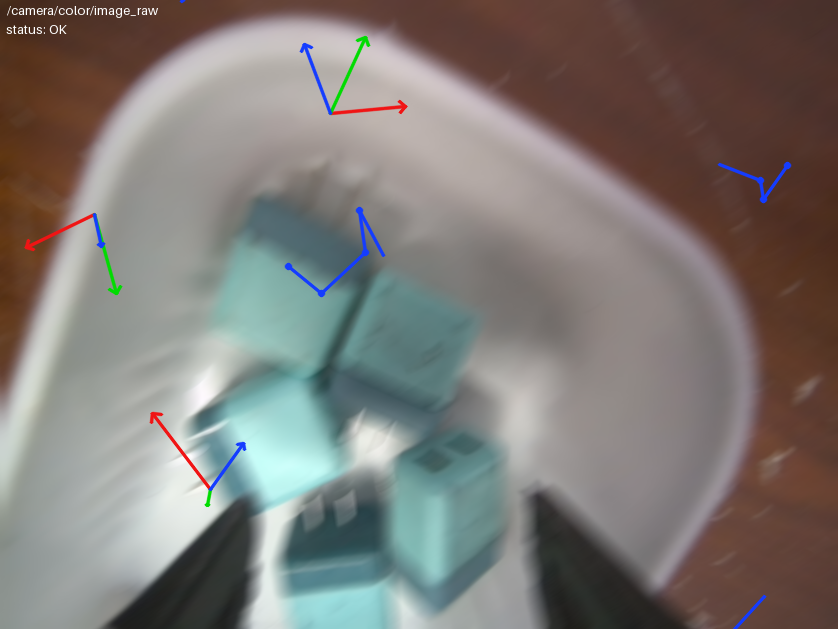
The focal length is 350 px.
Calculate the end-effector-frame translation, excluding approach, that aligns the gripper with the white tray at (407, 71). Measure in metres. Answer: Right by 0.002 meters, up by 0.097 meters.
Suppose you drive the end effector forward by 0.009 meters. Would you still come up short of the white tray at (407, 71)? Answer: Yes.
